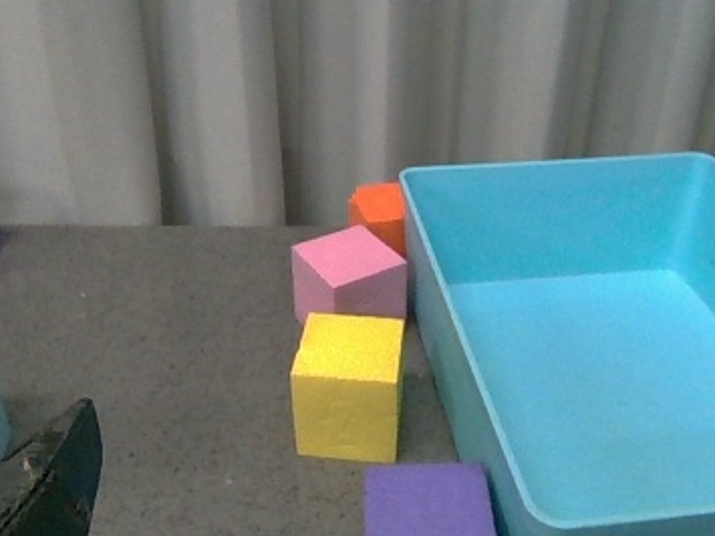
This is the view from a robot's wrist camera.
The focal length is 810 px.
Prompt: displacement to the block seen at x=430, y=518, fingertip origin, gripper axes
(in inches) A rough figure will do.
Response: 1 in to the right, 9 in down and 7 in forward

